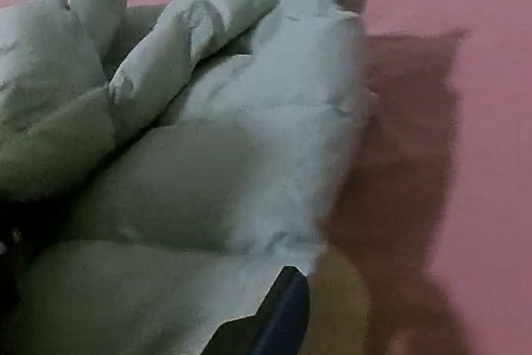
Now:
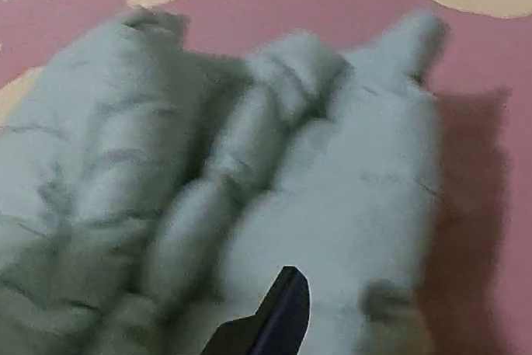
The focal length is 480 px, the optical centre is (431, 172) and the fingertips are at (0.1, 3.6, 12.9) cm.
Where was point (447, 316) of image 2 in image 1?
[385, 272]
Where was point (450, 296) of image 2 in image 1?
[391, 252]
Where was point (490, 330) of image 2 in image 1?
[436, 289]
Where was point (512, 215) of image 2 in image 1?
[466, 162]
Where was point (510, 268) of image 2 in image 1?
[461, 220]
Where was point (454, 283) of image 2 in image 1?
[396, 237]
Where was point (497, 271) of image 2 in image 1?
[445, 223]
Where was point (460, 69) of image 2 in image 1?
[419, 14]
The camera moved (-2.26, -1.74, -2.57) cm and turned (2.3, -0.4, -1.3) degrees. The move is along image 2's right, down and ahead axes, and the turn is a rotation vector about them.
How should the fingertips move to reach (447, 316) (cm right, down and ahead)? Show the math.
Match in image 1: (385, 272)
Lens distortion: small
Corrected for the turn = (385, 272) rotated by (-2.3, 0.4, 1.3) degrees = (385, 291)
Disparity in x = 385 − 447 = -62 px
Pixels from centre = 385 − 431 = -46 px
Depth = (focal length × move right − pixels from centre × move ahead) / disparity = (480 × (-2.26) − (-46) × (-2.57)) / (-62) = (-1084.8 − 118.22) / (-62) = -1203.02 / (-62) = 19.4 cm
Right of the camera ≈ 0.7 cm
Down from the camera ≈ 6.0 cm
From the fingertips = (right, down, depth) − fingertips = (0.7, 6.0, 19.4) − (0.1, 3.6, 12.9) = (0.6, 2.4, 6.5) cm
Would closing now pinch that exact spot? no
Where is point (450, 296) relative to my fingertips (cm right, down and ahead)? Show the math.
Match in image 1: (391, 252)
Lens distortion: small
Corrected for the turn = (391, 252) rotated by (-2.3, 0.4, 1.3) degrees = (392, 271)
Disparity in x = 392 − 450 = -58 px
Pixels from centre = 392 − 431 = -39 px
Depth = (focal length × move right − pixels from centre × move ahead) / disparity = (480 × (-2.26) − (-39) × (-2.57)) / (-58) = (-1084.8 − 100.23) / (-58) = -1185.03 / (-58) = 20.4 cm
Right of the camera ≈ 0.8 cm
Down from the camera ≈ 5.4 cm
From the fingertips = (right, down, depth) − fingertips = (0.8, 5.4, 20.4) − (0.1, 3.6, 12.9) = (0.7, 1.8, 7.5) cm
Would closing now pinch that exact spot? no
